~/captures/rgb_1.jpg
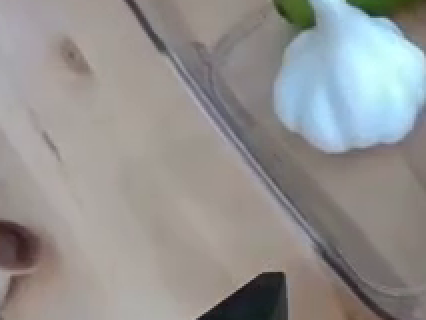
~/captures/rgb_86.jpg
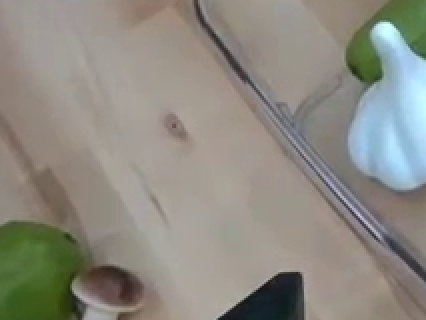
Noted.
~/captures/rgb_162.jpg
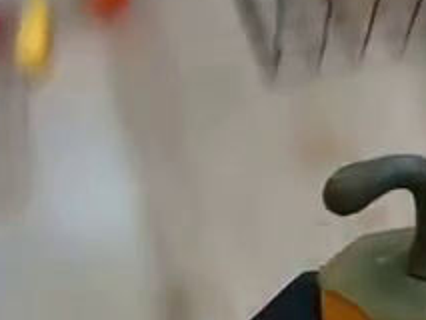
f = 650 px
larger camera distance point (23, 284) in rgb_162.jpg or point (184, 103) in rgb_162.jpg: Point (184, 103) in rgb_162.jpg.
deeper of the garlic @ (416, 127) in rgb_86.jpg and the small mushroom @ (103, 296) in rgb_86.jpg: The small mushroom.
